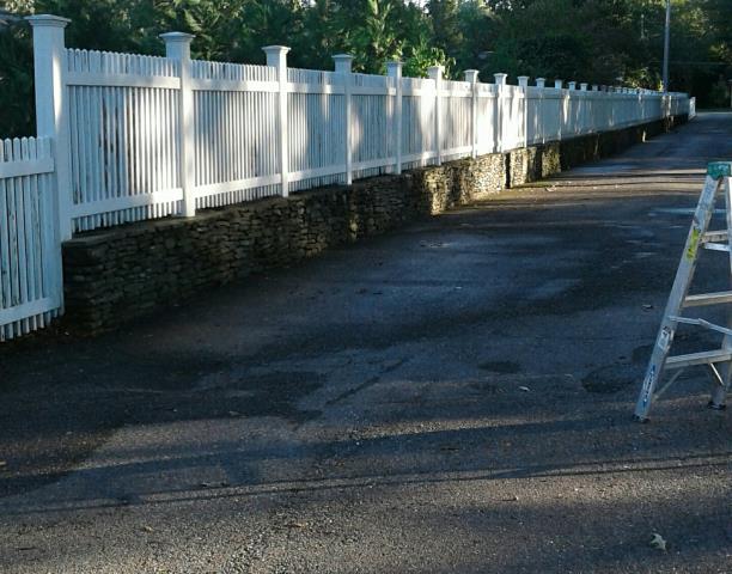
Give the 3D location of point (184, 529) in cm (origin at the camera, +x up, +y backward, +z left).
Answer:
(-103, -494, 77)

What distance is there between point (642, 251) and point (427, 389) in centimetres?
736

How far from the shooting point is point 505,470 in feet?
18.8

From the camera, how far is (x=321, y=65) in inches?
1545

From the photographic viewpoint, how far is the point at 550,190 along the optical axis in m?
23.9

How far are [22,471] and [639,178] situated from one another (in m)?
23.4

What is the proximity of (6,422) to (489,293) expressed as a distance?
221 inches

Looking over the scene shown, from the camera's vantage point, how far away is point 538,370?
792 centimetres

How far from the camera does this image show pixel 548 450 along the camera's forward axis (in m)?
6.07

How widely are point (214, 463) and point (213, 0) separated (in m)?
39.7

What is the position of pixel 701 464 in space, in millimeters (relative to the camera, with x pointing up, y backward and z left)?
(-889, -5836, -1679)

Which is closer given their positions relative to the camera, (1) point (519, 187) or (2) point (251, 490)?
(2) point (251, 490)

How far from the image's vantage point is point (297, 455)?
600cm

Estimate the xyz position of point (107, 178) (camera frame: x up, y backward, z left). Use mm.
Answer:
(890, -9586, 2129)

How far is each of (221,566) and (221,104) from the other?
25.2ft

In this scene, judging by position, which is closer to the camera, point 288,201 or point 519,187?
point 288,201

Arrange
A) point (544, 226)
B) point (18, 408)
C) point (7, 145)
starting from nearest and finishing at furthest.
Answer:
point (18, 408), point (7, 145), point (544, 226)

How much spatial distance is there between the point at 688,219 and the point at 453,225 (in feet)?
12.1

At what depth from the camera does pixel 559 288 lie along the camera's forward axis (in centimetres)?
1138

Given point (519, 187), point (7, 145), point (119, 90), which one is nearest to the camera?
point (7, 145)

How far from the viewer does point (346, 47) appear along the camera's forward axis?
137 feet

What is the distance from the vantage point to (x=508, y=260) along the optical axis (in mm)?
13531
